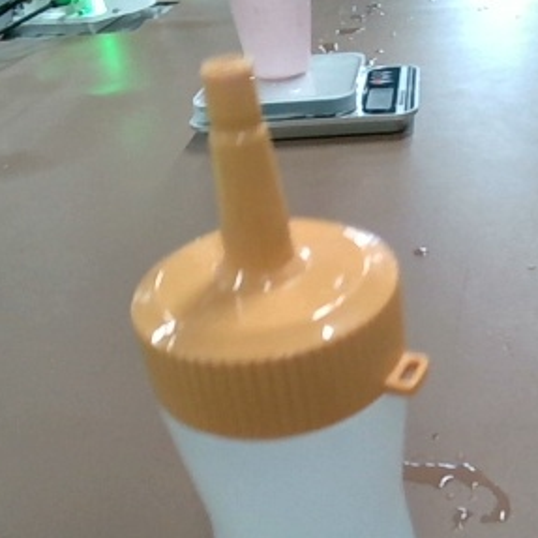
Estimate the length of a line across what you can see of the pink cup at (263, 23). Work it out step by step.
Actual size ≈ 6.6 cm
Edges: (235, 23), (310, 23)
Size in the image = 310 - 235 = 75 px
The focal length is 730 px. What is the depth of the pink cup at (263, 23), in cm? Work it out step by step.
Distance = focal length * actual size / size in the image = 730 * 6.6 / 75 = 64.2 cm
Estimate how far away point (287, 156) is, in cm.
61.4
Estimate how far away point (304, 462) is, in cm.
13.8
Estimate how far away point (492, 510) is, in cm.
29.1
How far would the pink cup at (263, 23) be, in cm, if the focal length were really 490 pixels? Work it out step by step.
Distance = focal length * actual size / size in the image = 490 * 6.6 / 75 = 43.1 cm
